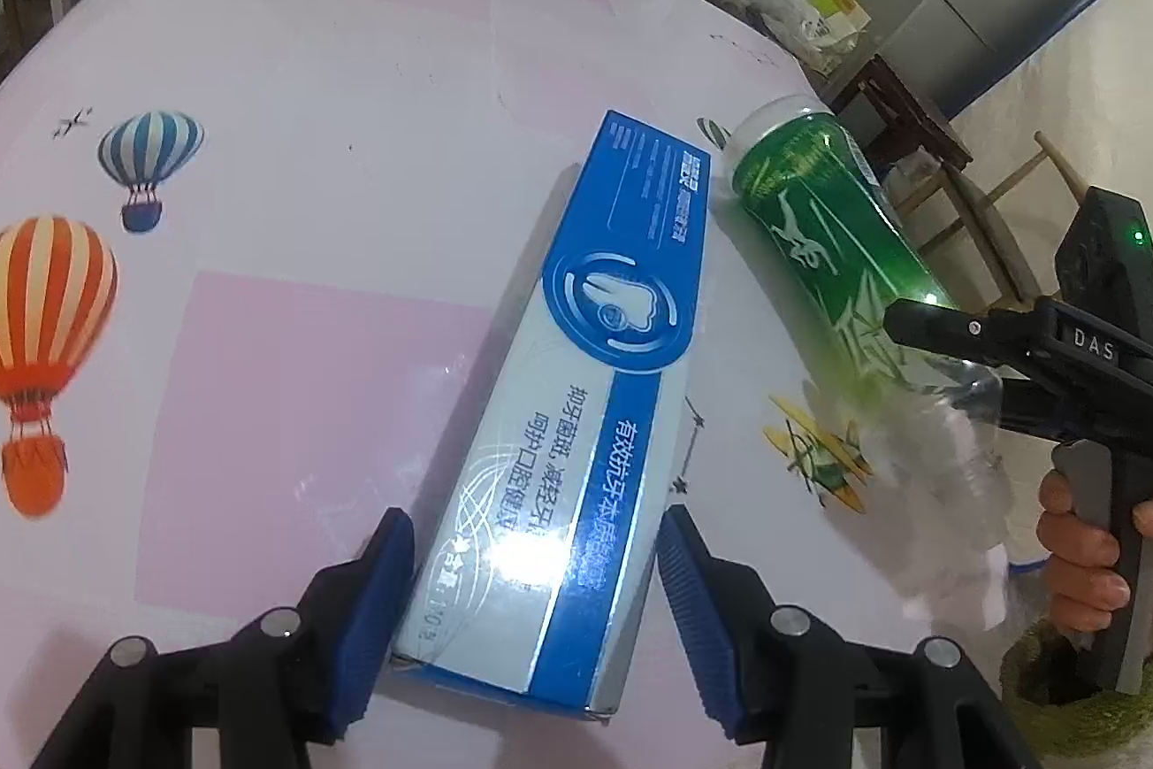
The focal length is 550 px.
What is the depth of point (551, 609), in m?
0.101
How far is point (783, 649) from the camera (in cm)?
6.8
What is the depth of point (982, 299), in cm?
121.1
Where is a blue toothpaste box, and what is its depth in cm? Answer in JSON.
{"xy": [532, 582], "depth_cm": 10.3}
